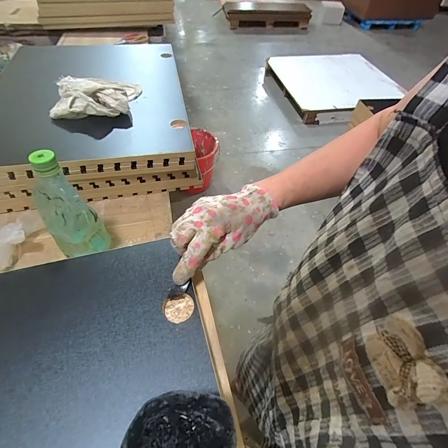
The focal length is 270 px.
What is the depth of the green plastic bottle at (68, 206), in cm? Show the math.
Edge pixels: (29, 154), (93, 253)
Physical span ~ 17.7 cm
Span in pixels = sqrt((93 - 29)**2 + (253 - 154)**2) = 118 px
Distance from the camera = focal length * physical span / span in pixels = 270 * 17.7 / 118 = 40.5 cm
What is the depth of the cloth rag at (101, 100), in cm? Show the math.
Edge pixels: (57, 90), (141, 93)
Physical span ~ 18.9 cm
Span in pixels = sqrt((141 - 57)**2 + (93 - 90)**2) = 84 px
Distance from the camera = focal length * physical span / span in pixels = 270 * 18.9 / 84 = 60.8 cm
